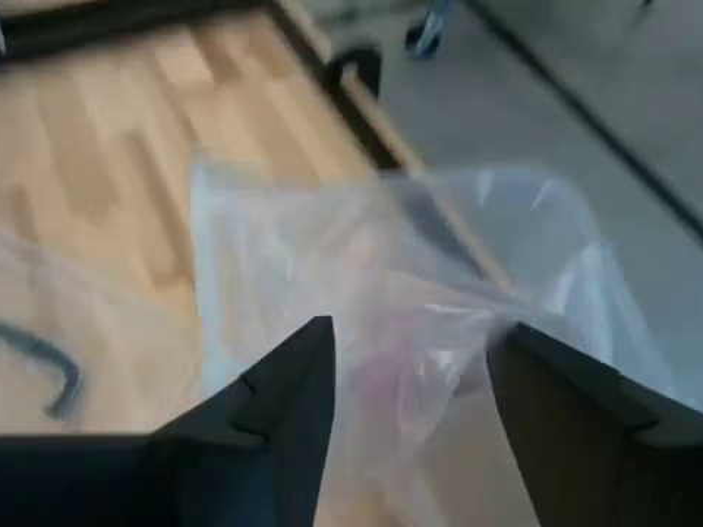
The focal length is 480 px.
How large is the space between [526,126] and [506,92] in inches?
6.94

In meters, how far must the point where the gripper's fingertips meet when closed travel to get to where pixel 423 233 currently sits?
0.342

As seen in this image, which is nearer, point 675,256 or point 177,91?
point 177,91

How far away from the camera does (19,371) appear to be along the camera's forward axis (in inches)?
14.06

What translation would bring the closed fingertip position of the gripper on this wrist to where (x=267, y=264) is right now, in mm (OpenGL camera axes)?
(-86, 18, -306)

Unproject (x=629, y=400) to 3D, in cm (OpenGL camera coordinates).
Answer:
(3.9, -1.9, -6.6)

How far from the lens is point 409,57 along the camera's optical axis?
1799mm

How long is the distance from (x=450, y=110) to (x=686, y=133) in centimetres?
86.1

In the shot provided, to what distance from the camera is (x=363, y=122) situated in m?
0.511

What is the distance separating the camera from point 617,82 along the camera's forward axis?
1.794 metres

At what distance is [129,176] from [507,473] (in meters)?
0.414

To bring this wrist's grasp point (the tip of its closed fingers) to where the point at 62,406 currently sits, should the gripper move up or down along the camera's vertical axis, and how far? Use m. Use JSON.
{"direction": "down", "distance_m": 0.084}

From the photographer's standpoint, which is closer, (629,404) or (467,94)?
(629,404)

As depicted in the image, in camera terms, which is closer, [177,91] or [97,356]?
[97,356]

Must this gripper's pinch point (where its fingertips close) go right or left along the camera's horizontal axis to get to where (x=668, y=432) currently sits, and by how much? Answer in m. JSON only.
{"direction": "right", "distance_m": 0.025}

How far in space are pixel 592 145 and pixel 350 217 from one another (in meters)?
1.474

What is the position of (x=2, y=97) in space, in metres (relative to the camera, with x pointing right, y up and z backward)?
(-0.358, 0.170, -0.494)

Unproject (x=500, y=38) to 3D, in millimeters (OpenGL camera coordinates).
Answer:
(596, 901, -1886)

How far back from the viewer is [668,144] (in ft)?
5.373

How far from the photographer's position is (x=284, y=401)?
0.068 m

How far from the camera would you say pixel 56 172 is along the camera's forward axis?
45.1cm

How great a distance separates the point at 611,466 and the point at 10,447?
2.59 inches

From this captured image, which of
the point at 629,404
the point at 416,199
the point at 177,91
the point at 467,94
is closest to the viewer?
the point at 629,404

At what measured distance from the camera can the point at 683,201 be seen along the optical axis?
149.7cm

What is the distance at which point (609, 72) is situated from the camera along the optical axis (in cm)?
182.2

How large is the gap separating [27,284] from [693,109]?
2.144 m

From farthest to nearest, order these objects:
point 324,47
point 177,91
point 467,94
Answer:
1. point 467,94
2. point 324,47
3. point 177,91
